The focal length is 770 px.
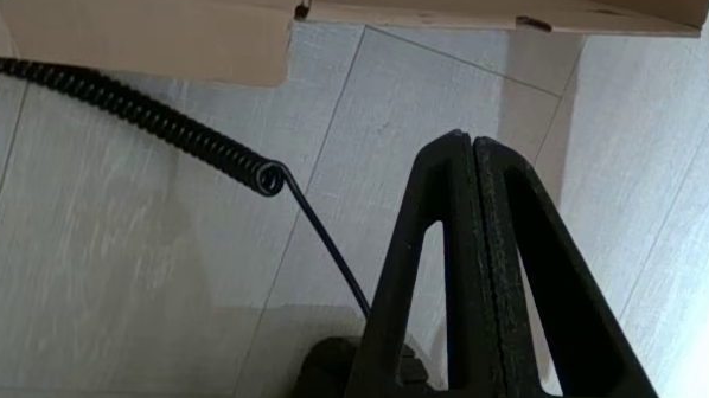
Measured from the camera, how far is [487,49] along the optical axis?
62.5 cm

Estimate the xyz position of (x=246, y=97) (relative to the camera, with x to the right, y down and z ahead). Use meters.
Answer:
(-0.077, -0.073, 0.561)

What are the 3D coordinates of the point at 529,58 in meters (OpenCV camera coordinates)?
(0.148, -0.119, 0.644)

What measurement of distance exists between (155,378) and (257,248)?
0.133m

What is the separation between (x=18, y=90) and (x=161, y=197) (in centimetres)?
11.9

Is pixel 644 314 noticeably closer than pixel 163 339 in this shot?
No

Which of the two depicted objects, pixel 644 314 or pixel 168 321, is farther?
pixel 644 314

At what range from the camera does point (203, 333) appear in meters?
0.623

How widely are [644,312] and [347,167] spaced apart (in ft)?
1.391

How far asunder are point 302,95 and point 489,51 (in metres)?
0.162

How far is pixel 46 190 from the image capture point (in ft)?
1.764

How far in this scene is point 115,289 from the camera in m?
0.582

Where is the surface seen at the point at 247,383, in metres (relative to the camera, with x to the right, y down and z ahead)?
(-0.089, 0.155, 0.657)

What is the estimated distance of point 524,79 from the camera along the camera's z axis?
2.135 feet

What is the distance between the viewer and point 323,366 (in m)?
0.624

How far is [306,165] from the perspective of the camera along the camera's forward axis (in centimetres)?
60.0

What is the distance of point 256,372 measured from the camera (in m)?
0.657

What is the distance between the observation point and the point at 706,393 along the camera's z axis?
95.9 centimetres

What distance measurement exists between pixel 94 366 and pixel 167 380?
0.059 metres

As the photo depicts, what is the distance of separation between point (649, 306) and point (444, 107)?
15.09 inches
